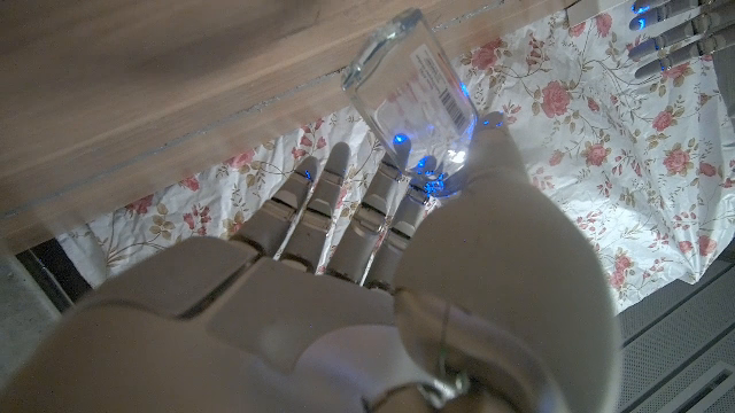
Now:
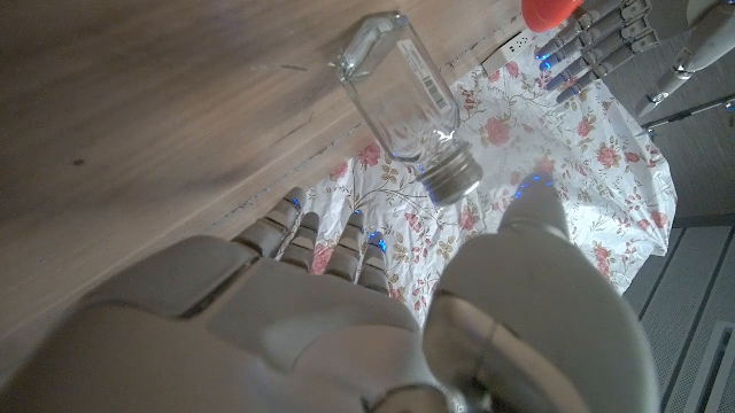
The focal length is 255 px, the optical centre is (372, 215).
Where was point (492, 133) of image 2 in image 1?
[548, 100]
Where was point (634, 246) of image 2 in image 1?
[663, 265]
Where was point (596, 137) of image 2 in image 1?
[674, 135]
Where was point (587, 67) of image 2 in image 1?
[693, 36]
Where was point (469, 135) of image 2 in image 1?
[520, 97]
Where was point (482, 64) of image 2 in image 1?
[567, 10]
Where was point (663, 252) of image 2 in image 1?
[692, 281]
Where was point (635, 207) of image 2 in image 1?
[684, 225]
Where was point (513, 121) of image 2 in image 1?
[579, 91]
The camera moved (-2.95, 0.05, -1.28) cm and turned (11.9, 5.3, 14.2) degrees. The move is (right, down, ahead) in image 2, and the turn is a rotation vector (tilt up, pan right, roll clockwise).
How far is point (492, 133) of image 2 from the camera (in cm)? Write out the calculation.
In image 1: (548, 100)
Lens distortion: small, but non-square pixels can throw off triangulation
Estimated depth ≈ 72.2 cm
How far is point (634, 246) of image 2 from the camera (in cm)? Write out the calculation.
In image 1: (663, 265)
Lens distortion: small
Corrected for the turn = (663, 265) rotated by (-11.9, -5.3, -14.2) degrees = (631, 247)
Shift in x = 631 - 634 = -3 px, too small to triangulate
Estimated depth ≈ 85.9 cm
